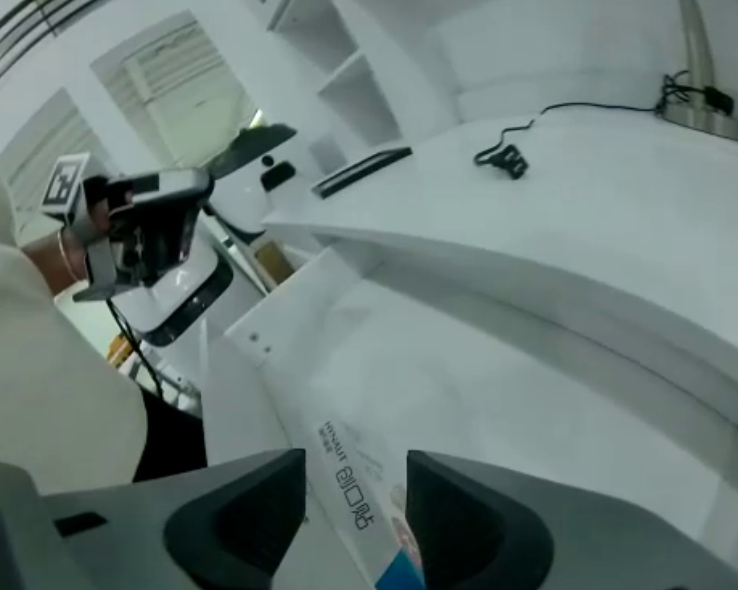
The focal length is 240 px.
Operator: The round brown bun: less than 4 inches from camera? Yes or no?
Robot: I can't tell, because I don't see any round brown bun.
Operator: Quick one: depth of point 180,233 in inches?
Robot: The depth is 8.9 inches.
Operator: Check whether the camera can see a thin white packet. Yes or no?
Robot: Yes
